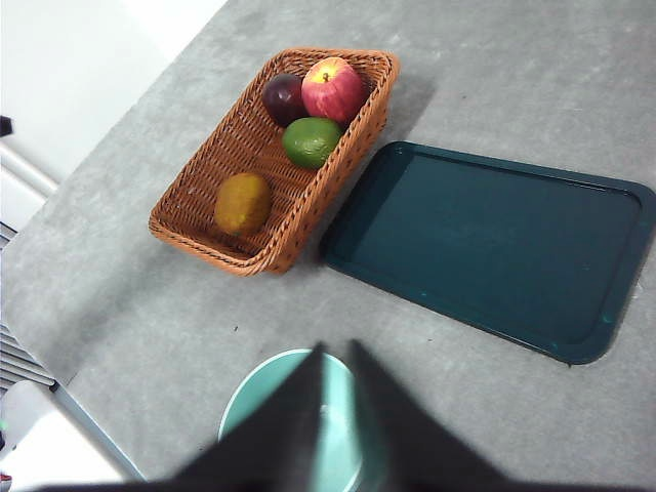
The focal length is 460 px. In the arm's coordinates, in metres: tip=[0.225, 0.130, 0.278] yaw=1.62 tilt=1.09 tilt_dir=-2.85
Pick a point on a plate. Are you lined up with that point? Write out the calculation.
Plate: pixel (492, 247)
Going straight down, the gripper lands: below the picture
Offset right in the picture ≈ 0.041 m
Offset up in the picture ≈ 0.192 m
Picture right, in the arm's axes = (cos(yaw), sin(yaw)) = (cos(1.62), sin(1.62)) = (-0.049, 0.999)
Picture up, in the arm's axes = (-sin(yaw), cos(yaw)) = (-0.999, -0.049)
Move = offset right × picture right + offset up × picture up = 0.041 × (-0.049, 0.999) + 0.192 × (-0.999, -0.049) = (-0.194, 0.032) m
New position = tip + move = (0.225, 0.130) + (-0.194, 0.032) = (0.031, 0.162) m
Distance to move = √((-0.194)² + 0.032²) = 0.197 m
Lined up (within 0.02 m)? 0.197 ≥ 0.02, so no
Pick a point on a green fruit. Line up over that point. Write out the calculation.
Green fruit: pixel (313, 139)
Going straight down, the gripper lands: below the picture
Offset right in the picture ≈ -0.103 m
Offset up in the picture ≈ 0.328 m
Picture right, in the arm's axes = (cos(yaw), sin(yaw)) = (cos(1.62), sin(1.62)) = (-0.049, 0.999)
Picture up, in the arm's axes = (-sin(yaw), cos(yaw)) = (-0.999, -0.049)
Move = offset right × picture right + offset up × picture up = -0.103 × (-0.049, 0.999) + 0.328 × (-0.999, -0.049) = (-0.323, -0.119) m
New position = tip + move = (0.225, 0.130) + (-0.323, -0.119) = (-0.098, 0.011) m
Distance to move = √((-0.323)² + (-0.119)²) = 0.344 m
Already lined up (within 0.02 m)? 0.344 ≥ 0.02, so no
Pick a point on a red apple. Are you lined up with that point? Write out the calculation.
Red apple: pixel (333, 89)
Going straight down, the gripper lands: below the picture
Offset right in the picture ≈ -0.073 m
Offset up in the picture ≈ 0.374 m
Picture right, in the arm's axes = (cos(yaw), sin(yaw)) = (cos(1.62), sin(1.62)) = (-0.049, 0.999)
Picture up, in the arm's axes = (-sin(yaw), cos(yaw)) = (-0.999, -0.049)
Move = offset right × picture right + offset up × picture up = -0.073 × (-0.049, 0.999) + 0.374 × (-0.999, -0.049) = (-0.370, -0.091) m
New position = tip + move = (0.225, 0.130) + (-0.370, -0.091) = (-0.145, 0.039) m
Distance to move = √((-0.370)² + (-0.091)²) = 0.381 m
Lined up (within 0.02 m)? 0.381 ≥ 0.02, so no
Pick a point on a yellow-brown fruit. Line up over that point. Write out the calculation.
Yellow-brown fruit: pixel (243, 203)
Going straight down, the gripper lands: below the picture
Offset right in the picture ≈ -0.186 m
Offset up in the picture ≈ 0.275 m
Picture right, in the arm's axes = (cos(yaw), sin(yaw)) = (cos(1.62), sin(1.62)) = (-0.049, 0.999)
Picture up, in the arm's axes = (-sin(yaw), cos(yaw)) = (-0.999, -0.049)
Move = offset right × picture right + offset up × picture up = -0.186 × (-0.049, 0.999) + 0.275 × (-0.999, -0.049) = (-0.266, -0.199) m
New position = tip + move = (0.225, 0.130) + (-0.266, -0.199) = (-0.041, -0.069) m
Distance to move = √((-0.266)² + (-0.199)²) = 0.332 m
Already lined up (within 0.02 m)? 0.332 ≥ 0.02, so no
